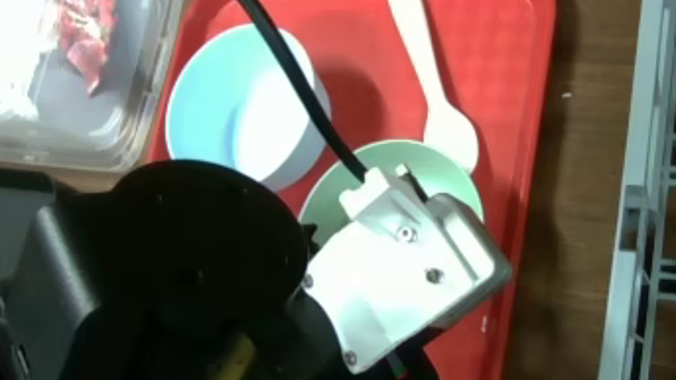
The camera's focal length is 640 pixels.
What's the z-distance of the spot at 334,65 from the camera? 47.7 centimeters
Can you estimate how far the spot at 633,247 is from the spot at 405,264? 10.1 centimeters
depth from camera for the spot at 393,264 24.4 centimeters
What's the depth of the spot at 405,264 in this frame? 24.2 centimeters
